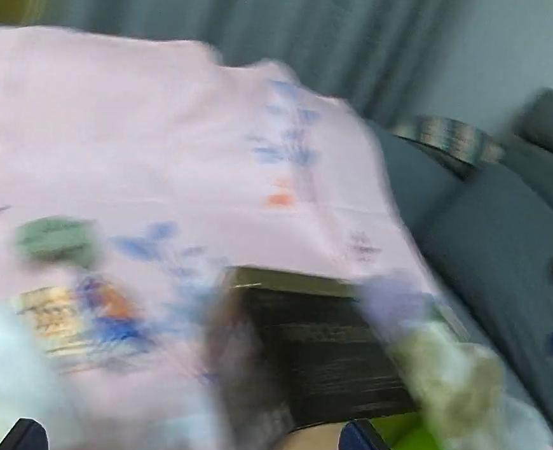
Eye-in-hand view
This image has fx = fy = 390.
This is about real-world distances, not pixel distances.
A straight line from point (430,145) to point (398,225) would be 47 cm long.
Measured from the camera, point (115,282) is 35 cm away.
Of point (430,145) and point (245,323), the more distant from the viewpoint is point (430,145).
